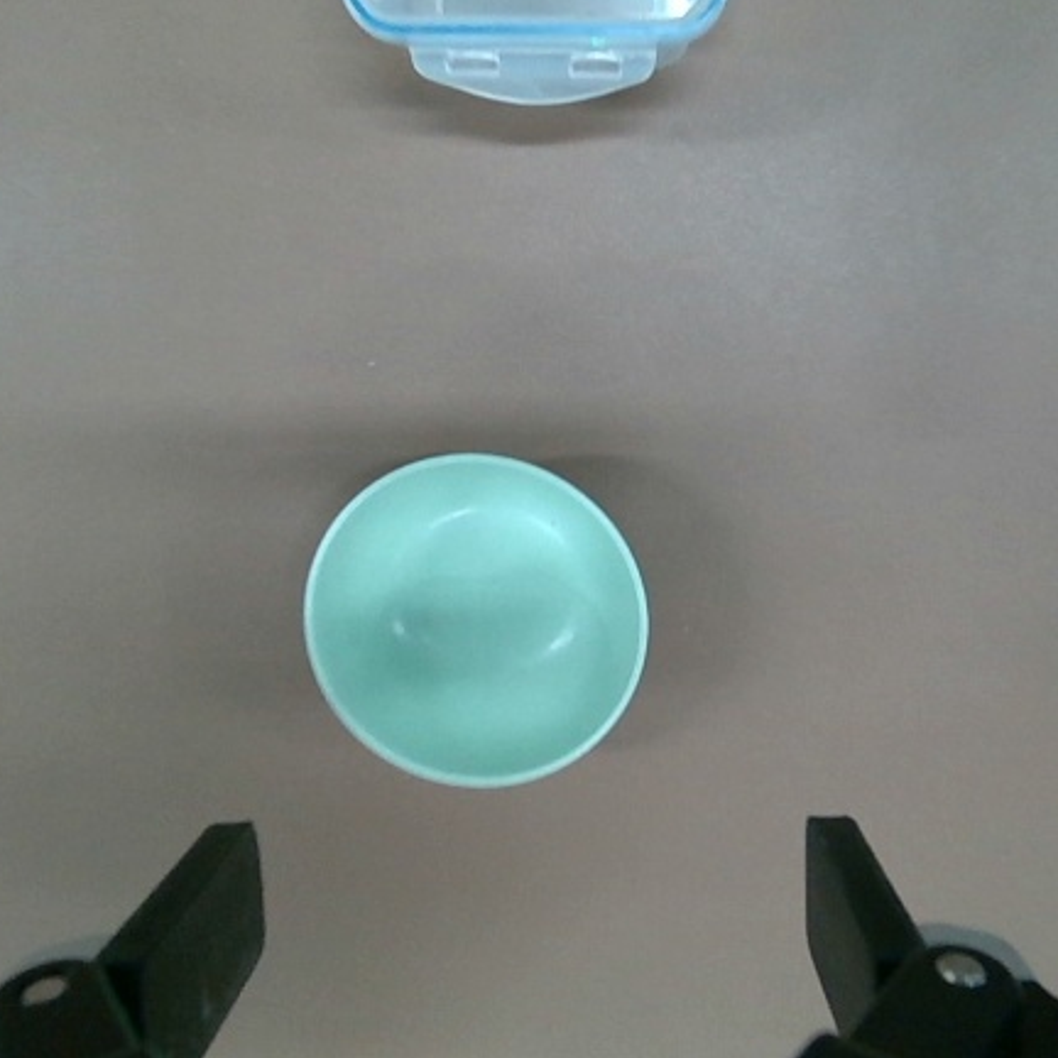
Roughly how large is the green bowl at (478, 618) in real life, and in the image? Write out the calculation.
Real size ≈ 13.5 cm
Opposite edges: (355, 499), (597, 742)
Size in pixels = √((597 − 355)² + (742 − 499)²) = 343 px
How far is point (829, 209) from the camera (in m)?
0.39
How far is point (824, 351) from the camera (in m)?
0.40
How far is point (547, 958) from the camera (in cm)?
45.0
